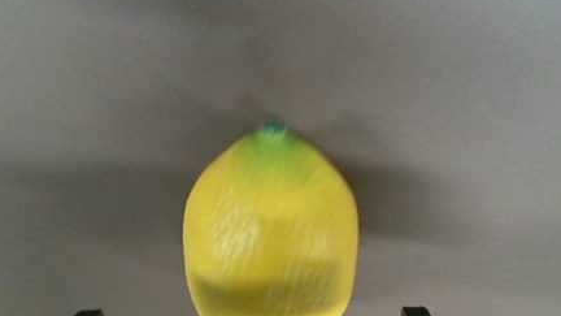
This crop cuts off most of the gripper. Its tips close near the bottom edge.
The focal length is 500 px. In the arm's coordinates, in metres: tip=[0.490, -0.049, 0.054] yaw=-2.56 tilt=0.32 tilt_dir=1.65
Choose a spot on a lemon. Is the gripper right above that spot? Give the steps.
Lemon: at (272, 226)
Spot straight below the gripper: (254, 315)
Gap right in the image ≈ 0.007 m
Gap up in the image ≈ 0.034 m
Image right, in the arm's axes = (cos(yaw), sin(yaw)) = (cos(-2.56), sin(-2.56)) = (-0.836, -0.549)
Image up, in the arm's axes = (-sin(yaw), cos(yaw)) = (0.549, -0.836)
Move = gap right × image right + gap up × image up = 0.007 × (-0.836, -0.549) + 0.034 × (0.549, -0.836) = (0.013, -0.032) m
Target = tip + move = (0.490, -0.049) + (0.013, -0.032) = (0.503, -0.081) m
Length of the move = √(0.013² + (-0.032)²) = 0.035 m
Lined up (within 0.02 m)? 0.035 ≥ 0.02, so no
